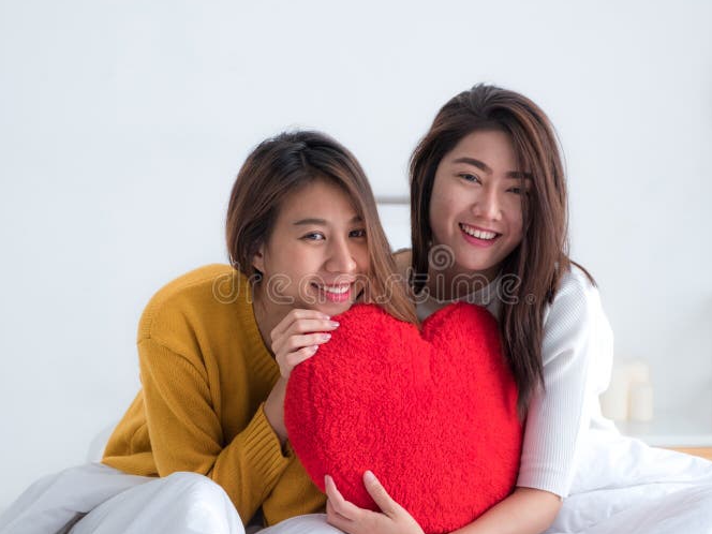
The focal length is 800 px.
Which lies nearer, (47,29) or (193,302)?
(193,302)

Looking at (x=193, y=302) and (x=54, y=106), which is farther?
(x=54, y=106)

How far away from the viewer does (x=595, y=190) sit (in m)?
2.73

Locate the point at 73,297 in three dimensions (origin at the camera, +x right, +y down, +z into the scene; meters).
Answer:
(-0.91, 0.10, 2.59)

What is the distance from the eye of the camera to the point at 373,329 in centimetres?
117

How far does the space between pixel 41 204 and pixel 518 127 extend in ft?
5.92

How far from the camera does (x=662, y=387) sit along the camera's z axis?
283 cm

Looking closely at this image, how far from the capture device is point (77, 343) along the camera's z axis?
260 cm

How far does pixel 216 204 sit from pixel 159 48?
1.70 ft

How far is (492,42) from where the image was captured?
8.71ft

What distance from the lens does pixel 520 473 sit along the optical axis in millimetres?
1202

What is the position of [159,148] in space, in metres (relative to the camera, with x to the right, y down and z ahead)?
(-0.63, -0.38, 2.57)

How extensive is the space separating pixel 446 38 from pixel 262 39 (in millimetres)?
604

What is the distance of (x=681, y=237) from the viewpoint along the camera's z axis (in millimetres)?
2780

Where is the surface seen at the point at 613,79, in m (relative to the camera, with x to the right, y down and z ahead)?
(0.87, -0.63, 2.70)

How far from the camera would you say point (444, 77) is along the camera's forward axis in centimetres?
265

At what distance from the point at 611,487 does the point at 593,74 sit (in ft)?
5.65

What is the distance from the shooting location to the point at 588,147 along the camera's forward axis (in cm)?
271

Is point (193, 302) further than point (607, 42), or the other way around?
point (607, 42)

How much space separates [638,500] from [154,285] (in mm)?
1757

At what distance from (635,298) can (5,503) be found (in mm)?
2232
